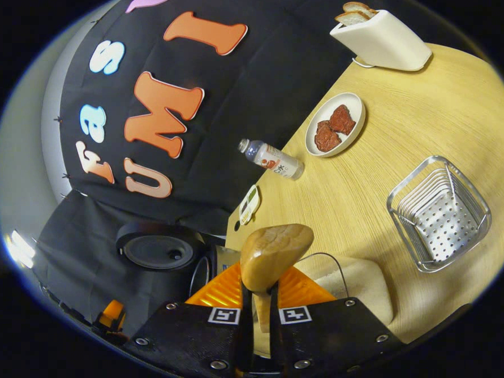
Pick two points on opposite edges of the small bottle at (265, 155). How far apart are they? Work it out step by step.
Real span ≈ 19.3 cm
Edges: (239, 142), (301, 174)
Span in pixels = √((301 − 239)² + (174 − 142)²) = 70 px
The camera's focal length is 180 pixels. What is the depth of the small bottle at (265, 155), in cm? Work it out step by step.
Distance from the camera = focal length × real span ÷ span in pixels = 180 × 19.3 ÷ 70 = 49.6 cm
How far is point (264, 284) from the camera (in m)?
0.089
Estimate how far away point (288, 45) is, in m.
0.444
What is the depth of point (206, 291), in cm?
8.3
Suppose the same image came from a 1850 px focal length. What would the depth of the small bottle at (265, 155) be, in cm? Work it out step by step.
Distance from the camera = focal length × real span ÷ span in pixels = 1850 × 19.3 ÷ 70 = 510.1 cm
